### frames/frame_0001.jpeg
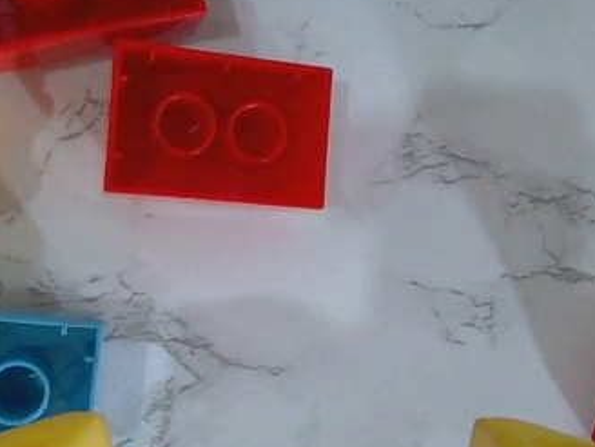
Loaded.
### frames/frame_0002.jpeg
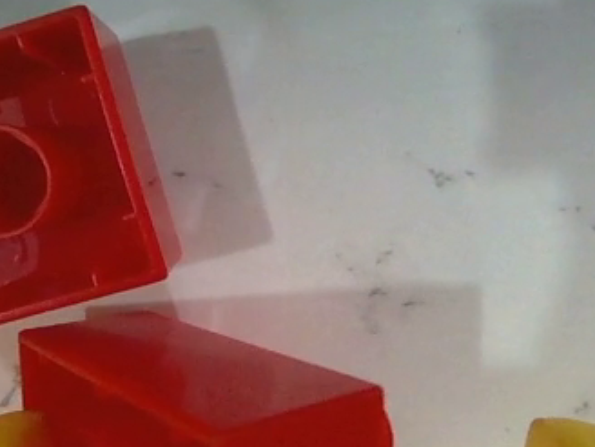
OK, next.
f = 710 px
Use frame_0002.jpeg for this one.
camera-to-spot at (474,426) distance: 108 mm.
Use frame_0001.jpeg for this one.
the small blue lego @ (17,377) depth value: 143 mm.
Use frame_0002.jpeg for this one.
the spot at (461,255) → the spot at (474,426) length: 26 mm.
